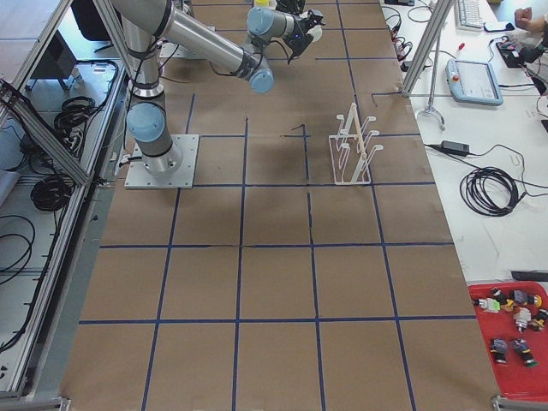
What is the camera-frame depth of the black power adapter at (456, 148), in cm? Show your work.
Real size ≈ 11.3 cm
Edge pixels: (442, 146), (469, 150)
Apparent size = √((469 − 442)² + (150 − 146)²) = 27 px
Focal length ≈ 320 px
Depth = focal length × real size / apparent size = 320 × 11.3 / 27 = 133.9 cm
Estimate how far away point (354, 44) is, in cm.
158.3
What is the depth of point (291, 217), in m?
1.114
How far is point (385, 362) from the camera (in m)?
0.885
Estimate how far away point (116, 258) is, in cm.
104.1
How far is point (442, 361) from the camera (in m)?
0.882
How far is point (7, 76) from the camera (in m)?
1.433
